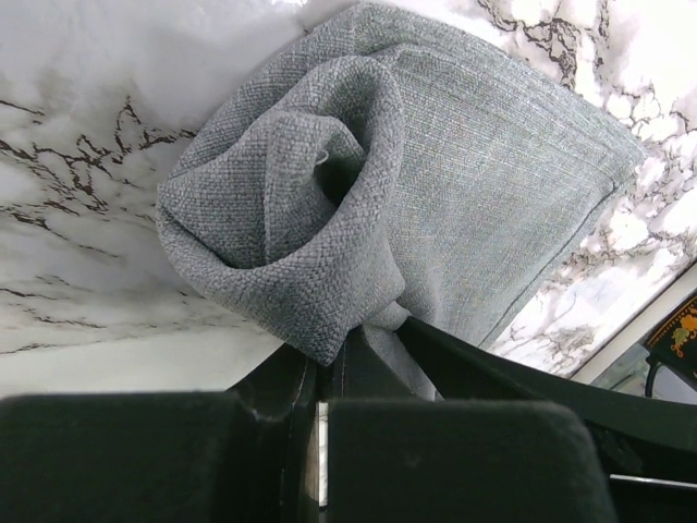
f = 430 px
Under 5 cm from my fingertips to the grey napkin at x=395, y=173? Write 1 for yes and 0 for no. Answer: 0
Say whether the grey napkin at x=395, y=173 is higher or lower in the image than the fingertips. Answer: higher
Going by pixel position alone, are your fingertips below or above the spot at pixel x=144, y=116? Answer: below
